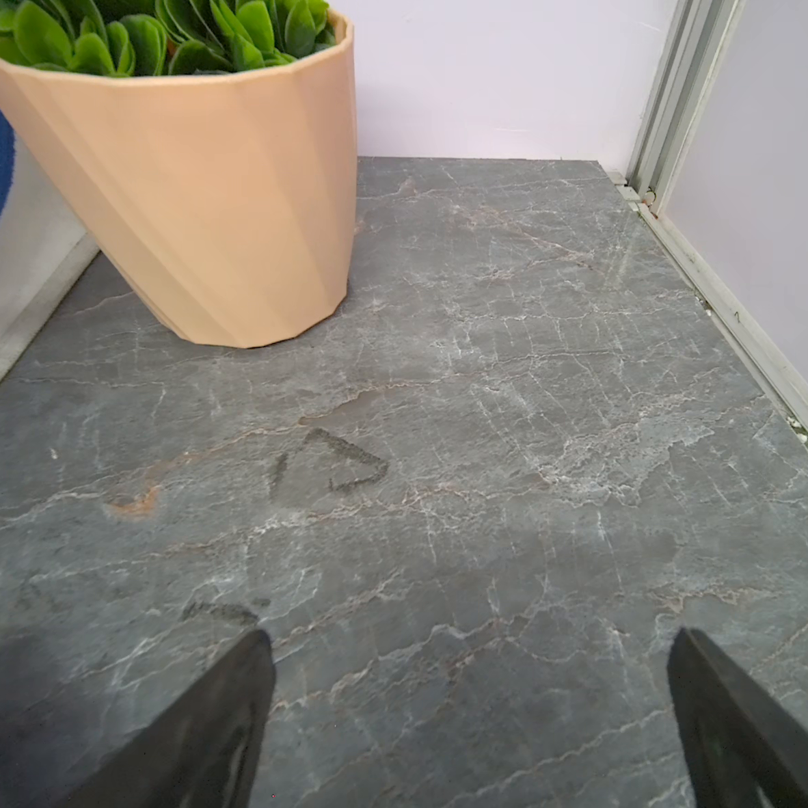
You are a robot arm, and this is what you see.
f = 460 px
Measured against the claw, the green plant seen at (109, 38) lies left.
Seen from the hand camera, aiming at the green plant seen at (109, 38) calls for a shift up.
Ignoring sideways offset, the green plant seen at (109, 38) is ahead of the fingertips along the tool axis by 13.1 cm.
